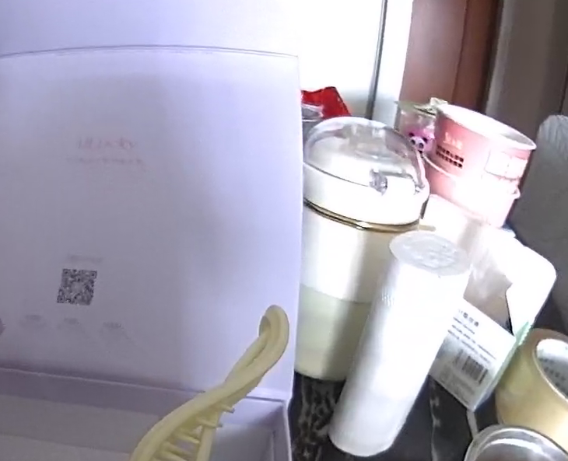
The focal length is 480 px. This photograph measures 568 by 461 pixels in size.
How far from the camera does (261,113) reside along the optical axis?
285 millimetres

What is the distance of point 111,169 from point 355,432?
8.04 inches

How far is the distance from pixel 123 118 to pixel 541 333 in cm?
33.7

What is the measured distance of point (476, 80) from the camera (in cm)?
337.0

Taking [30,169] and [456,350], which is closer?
[30,169]

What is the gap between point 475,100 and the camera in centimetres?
343.9

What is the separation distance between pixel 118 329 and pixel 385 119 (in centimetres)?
75.0

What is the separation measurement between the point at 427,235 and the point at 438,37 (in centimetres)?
358.8

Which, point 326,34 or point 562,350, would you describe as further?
point 326,34

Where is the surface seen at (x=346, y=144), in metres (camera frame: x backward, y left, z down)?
(-0.272, -0.037, -0.050)

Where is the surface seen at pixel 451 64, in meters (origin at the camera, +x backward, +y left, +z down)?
(-3.369, -1.313, -1.308)

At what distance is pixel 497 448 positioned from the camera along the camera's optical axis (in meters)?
0.230

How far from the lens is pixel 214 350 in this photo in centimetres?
21.9

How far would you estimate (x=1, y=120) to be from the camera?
263 mm

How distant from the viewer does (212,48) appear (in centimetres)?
30.7

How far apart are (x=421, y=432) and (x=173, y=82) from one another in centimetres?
27.3

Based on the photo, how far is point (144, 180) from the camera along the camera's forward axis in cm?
25.3

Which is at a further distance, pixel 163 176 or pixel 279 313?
pixel 163 176

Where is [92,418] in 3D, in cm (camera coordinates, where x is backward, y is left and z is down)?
(-21.4, 9.6, 9.4)

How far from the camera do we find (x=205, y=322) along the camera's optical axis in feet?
0.736

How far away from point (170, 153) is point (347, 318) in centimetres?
13.7

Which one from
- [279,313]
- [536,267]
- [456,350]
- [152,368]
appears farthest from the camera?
[456,350]

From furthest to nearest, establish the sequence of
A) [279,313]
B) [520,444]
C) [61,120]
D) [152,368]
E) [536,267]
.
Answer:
[536,267], [61,120], [520,444], [152,368], [279,313]
